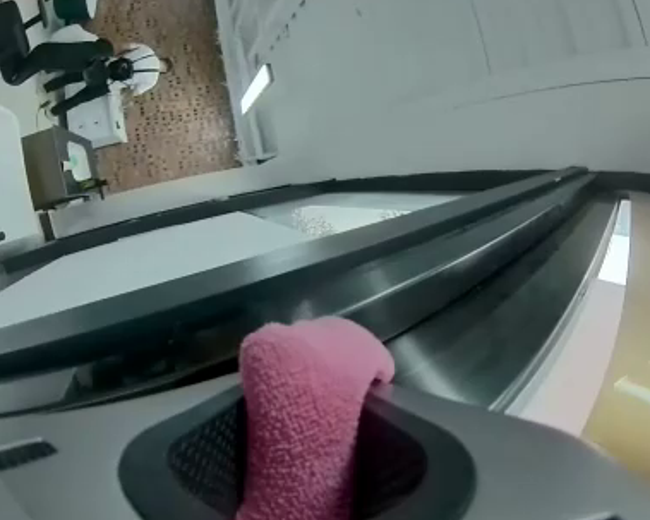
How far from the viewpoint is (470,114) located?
35.64 inches

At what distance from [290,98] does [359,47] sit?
113.3cm

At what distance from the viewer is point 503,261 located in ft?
0.724

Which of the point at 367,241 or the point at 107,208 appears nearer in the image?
the point at 367,241

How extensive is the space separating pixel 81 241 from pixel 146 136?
7.284ft

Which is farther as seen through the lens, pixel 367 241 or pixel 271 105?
pixel 271 105

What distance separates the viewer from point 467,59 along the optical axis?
0.839 metres

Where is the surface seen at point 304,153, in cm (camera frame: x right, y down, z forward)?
(-18.0, -97.9, 226.2)

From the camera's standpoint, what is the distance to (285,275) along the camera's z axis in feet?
0.554

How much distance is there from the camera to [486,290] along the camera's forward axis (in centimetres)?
19.5

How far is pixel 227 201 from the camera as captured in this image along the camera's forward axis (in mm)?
1547

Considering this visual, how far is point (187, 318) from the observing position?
0.141m

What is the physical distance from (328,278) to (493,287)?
0.453 feet

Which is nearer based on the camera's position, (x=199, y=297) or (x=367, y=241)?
(x=199, y=297)

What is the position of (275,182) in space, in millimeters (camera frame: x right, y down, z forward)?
(-500, -785, 2526)

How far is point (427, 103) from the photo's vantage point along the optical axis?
1065mm

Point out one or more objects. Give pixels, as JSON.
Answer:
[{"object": "folded pink cloth", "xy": [302, 447]}]

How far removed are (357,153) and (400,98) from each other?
462 mm
